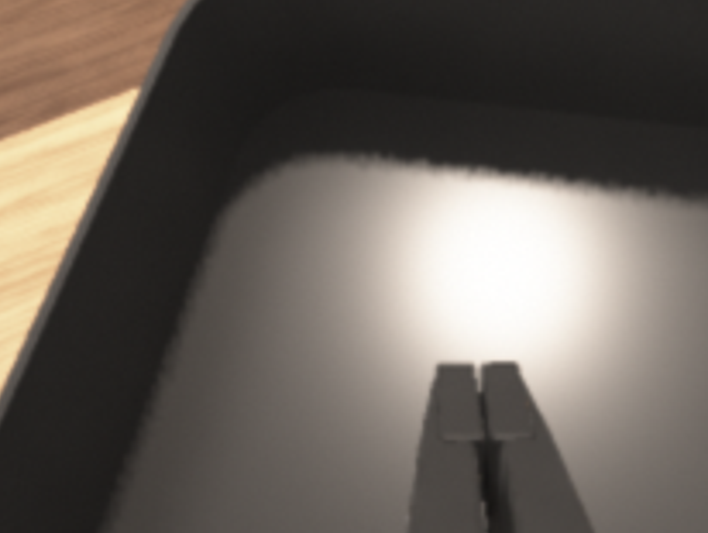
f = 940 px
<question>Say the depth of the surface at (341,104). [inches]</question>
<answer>It's 13.1 in away.</answer>
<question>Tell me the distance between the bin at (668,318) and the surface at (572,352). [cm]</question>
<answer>Approximately 3.1 cm.</answer>
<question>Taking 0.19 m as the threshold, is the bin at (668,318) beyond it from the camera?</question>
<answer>yes</answer>
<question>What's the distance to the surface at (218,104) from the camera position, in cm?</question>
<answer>30.7 cm.</answer>
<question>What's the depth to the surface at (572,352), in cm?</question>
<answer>Its depth is about 27.9 cm.</answer>
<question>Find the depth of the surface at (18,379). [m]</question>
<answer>It's roughly 0.230 m from the lens.</answer>
